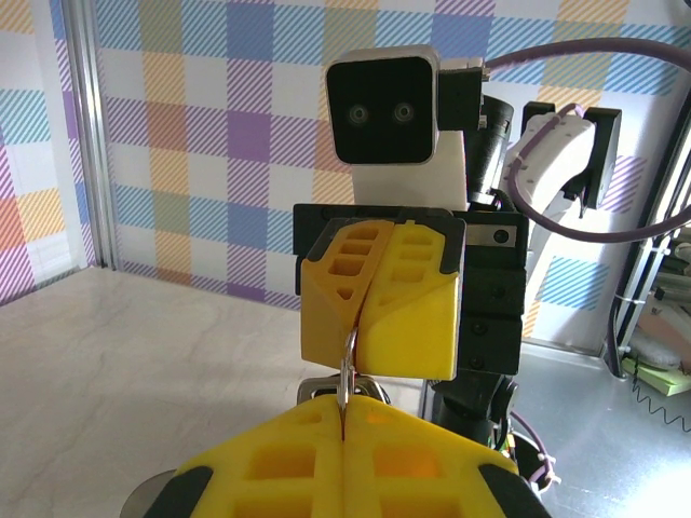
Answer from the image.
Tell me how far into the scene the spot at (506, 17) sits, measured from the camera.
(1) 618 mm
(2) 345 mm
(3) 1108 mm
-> 1
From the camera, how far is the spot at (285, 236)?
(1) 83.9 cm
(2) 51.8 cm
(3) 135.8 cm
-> 1
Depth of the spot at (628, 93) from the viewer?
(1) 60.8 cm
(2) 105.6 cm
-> 1
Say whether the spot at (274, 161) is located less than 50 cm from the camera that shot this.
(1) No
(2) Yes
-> 1
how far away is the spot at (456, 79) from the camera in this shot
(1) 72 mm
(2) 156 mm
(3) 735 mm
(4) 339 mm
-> 2
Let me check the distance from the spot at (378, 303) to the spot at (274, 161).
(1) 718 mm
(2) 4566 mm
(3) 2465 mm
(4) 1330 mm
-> 1
